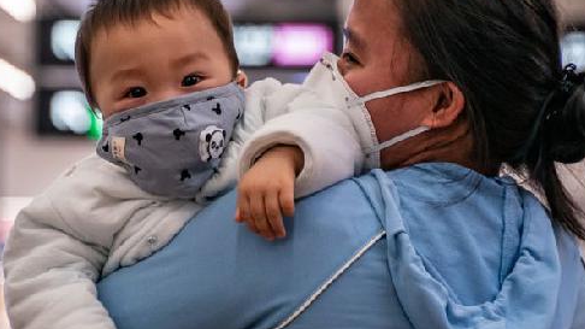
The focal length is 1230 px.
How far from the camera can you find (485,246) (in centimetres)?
123

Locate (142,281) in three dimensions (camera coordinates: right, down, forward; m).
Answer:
(-0.15, 0.11, 1.20)

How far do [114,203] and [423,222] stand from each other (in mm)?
318

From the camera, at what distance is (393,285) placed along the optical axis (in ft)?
3.77

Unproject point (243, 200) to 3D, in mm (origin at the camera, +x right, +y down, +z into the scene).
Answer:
(-45, 33, 1136)

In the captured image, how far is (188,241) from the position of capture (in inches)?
46.8

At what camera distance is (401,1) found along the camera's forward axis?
1298 mm

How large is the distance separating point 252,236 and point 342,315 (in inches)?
4.4

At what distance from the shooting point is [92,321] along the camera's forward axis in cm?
118

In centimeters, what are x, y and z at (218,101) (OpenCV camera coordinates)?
(-8, -7, 129)

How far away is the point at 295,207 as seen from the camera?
1172 millimetres

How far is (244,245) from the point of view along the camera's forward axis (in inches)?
45.5

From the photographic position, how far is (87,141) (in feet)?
25.4

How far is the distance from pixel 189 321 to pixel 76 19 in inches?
245

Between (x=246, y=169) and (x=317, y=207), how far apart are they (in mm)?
82

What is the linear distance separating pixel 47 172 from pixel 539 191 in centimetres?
1023

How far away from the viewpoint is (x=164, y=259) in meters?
1.19

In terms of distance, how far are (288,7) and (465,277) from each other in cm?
1079
